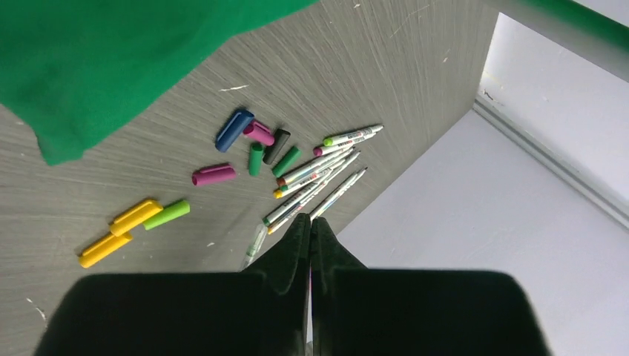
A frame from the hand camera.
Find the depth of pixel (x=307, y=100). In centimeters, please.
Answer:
31.6 cm
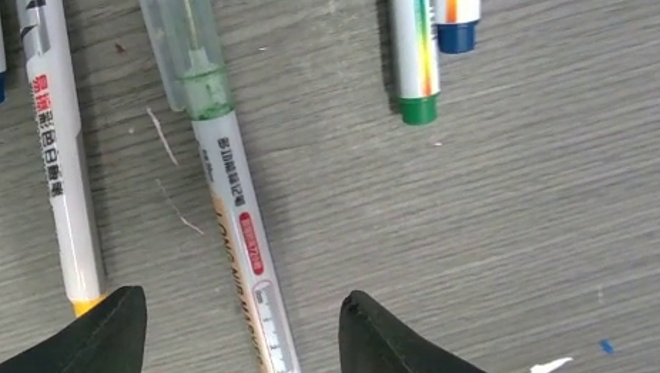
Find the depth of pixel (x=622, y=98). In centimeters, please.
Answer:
18.6 cm
